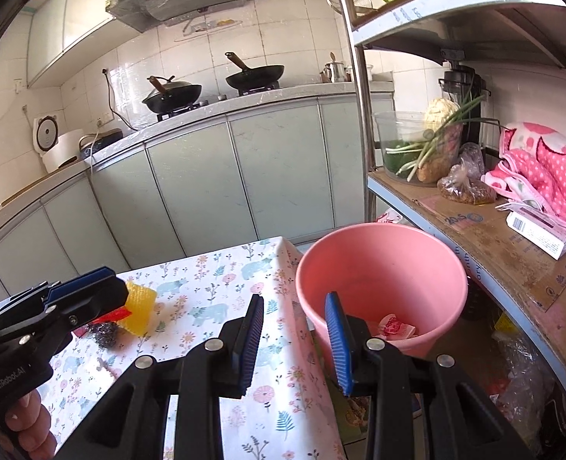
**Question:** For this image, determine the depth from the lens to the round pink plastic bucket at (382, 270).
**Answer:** ~39 cm

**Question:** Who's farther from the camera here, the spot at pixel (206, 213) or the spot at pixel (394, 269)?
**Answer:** the spot at pixel (206, 213)

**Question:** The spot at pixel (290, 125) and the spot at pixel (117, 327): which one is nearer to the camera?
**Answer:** the spot at pixel (117, 327)

